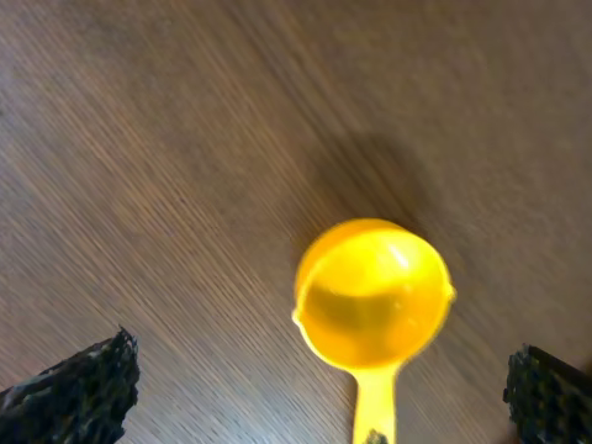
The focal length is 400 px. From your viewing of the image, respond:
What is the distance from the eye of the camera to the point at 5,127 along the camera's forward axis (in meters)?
0.167

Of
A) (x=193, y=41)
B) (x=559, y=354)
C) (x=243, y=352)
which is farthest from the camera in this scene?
(x=559, y=354)

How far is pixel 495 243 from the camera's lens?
20.2cm

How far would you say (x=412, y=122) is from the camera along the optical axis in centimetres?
18.8

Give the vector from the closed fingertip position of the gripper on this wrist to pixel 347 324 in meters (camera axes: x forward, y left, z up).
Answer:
(0.093, -0.017, -0.015)

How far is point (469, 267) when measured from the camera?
0.201 m

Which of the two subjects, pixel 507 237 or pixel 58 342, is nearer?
pixel 58 342

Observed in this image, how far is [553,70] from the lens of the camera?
0.194 meters

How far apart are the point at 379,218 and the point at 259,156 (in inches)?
2.50

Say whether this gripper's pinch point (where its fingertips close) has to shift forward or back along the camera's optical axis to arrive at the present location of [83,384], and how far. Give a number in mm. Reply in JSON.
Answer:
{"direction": "back", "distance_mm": 17}

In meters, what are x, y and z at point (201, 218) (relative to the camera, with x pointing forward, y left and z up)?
(0.181, 0.041, 0.001)

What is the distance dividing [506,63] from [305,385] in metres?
0.188

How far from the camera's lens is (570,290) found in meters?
0.212

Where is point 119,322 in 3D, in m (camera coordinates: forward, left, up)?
(0.182, 0.077, -0.044)

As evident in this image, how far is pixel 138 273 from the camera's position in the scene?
18.1 centimetres

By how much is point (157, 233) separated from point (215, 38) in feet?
0.284

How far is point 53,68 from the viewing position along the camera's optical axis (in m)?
0.166

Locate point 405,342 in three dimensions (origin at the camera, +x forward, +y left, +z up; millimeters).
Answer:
(175, -49, -54)

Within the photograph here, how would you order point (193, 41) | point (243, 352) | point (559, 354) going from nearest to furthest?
1. point (193, 41)
2. point (243, 352)
3. point (559, 354)

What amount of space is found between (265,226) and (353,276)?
0.157 ft

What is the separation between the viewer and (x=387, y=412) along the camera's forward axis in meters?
0.193

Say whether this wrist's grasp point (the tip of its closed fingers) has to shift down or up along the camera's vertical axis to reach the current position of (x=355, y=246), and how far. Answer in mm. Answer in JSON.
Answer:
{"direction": "up", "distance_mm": 23}

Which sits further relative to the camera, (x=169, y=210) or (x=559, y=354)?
(x=559, y=354)

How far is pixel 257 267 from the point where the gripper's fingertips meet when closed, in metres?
0.096

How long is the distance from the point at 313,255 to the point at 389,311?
51mm

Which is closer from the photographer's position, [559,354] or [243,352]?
[243,352]

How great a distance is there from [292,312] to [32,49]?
152 millimetres
